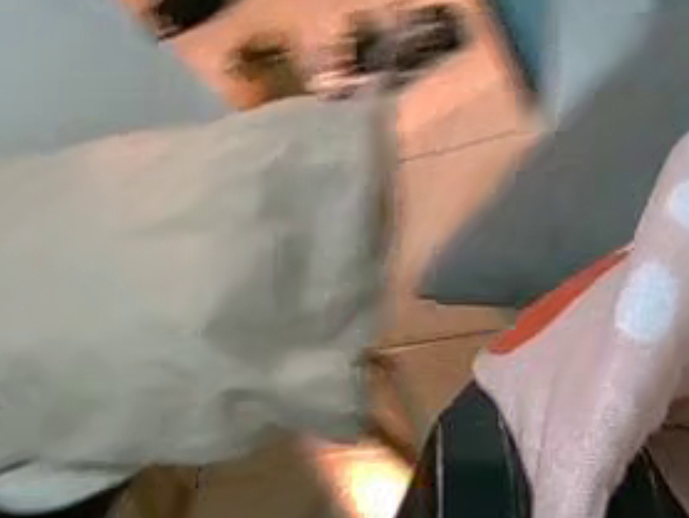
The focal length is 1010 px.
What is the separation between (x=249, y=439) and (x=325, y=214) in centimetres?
21.1

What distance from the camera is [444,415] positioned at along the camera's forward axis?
0.090 metres

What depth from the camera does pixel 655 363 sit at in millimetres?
82

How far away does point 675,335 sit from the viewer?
84 millimetres

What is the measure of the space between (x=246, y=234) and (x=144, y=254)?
94 millimetres

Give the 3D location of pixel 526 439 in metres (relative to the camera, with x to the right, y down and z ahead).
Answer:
(0.016, 0.015, 0.085)

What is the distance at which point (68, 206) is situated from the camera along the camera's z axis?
3.244 feet

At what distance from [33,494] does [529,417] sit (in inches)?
36.23

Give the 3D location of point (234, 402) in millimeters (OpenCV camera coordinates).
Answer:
(-90, 119, 841)

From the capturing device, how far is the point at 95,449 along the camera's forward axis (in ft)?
2.883

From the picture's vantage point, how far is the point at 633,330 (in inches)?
3.28

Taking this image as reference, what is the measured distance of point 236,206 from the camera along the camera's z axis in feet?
2.979

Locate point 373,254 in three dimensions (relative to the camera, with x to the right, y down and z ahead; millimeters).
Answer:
(27, -5, 930)

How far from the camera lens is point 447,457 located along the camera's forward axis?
8.5 cm

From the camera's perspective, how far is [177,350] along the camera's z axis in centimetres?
85.3
